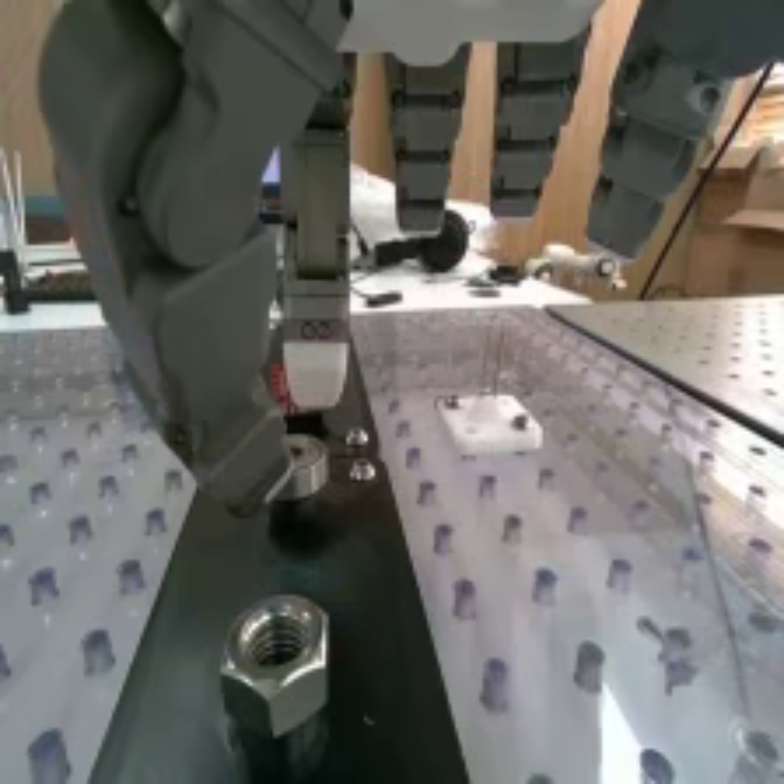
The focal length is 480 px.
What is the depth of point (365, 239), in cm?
109.1
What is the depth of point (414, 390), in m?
0.268
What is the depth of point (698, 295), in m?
2.801
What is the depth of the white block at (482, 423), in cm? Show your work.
Real size ~ 4.0 cm
Endpoints: (446, 423), (537, 423)
Apparent size = 537 - 446 = 91 px
Depth = focal length * real size / apparent size = 480 * 4.0 / 91 = 21.1 cm
